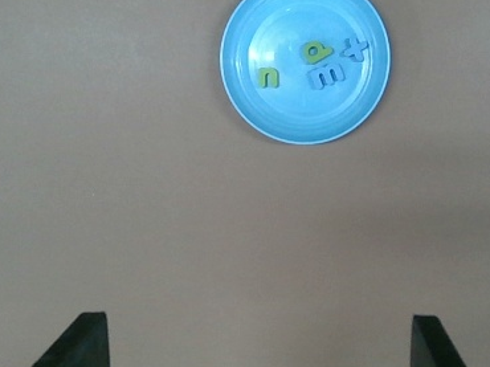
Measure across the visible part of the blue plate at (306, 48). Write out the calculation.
Physical size ≈ 19.9 cm
Edges: (220, 58), (390, 58)
Size in pixels = 390 - 220 = 170 px
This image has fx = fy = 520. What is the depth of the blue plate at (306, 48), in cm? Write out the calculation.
Distance from the camera = focal length · physical size / size in pixels = 520 · 19.9 / 170 = 60.9 cm
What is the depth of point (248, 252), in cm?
65.1
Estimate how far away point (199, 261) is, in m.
0.652
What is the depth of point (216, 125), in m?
0.631
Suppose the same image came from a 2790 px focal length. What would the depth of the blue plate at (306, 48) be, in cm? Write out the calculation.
Distance from the camera = focal length · physical size / size in pixels = 2790 · 19.9 / 170 = 326.6 cm
